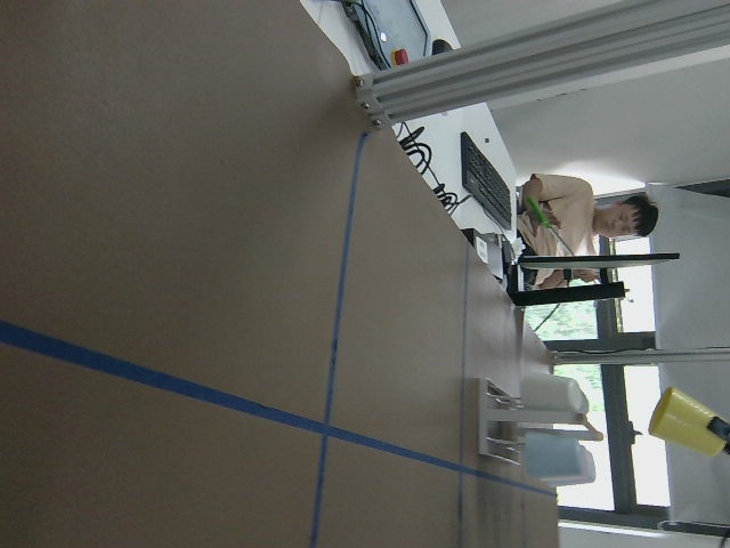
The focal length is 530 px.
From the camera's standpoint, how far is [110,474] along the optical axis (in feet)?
1.023

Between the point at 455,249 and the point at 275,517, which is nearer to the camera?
the point at 275,517

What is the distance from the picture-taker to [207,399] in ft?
1.257

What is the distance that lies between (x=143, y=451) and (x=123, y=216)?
0.149 meters

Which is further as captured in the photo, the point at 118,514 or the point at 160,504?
the point at 160,504

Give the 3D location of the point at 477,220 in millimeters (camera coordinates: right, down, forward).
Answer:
(298, -150, 1412)

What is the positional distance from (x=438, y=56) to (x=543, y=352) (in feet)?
3.646

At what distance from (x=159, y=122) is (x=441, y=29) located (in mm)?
1125

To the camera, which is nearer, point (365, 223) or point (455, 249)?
point (365, 223)

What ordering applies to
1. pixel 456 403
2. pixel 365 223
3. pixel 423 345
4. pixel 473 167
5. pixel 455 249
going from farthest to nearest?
pixel 473 167 > pixel 455 249 > pixel 456 403 > pixel 423 345 > pixel 365 223

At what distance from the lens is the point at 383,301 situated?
2.136ft

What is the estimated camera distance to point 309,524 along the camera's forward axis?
1.558 ft

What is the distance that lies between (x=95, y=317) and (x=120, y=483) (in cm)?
10.0

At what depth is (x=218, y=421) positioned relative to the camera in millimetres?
391

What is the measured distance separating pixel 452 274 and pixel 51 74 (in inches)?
26.61

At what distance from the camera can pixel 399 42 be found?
3.207 ft

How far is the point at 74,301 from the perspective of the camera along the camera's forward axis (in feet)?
0.993

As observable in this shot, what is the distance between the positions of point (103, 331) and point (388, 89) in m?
0.423

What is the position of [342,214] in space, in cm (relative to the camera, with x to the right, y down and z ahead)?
(-2.5, -6.9, 58.0)

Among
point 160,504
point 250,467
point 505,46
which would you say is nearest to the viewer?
point 160,504

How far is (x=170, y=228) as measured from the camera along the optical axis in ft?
1.210

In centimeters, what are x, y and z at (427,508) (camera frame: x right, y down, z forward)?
(8.2, 30.6, 70.2)

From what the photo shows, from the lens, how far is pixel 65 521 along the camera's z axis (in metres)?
0.286
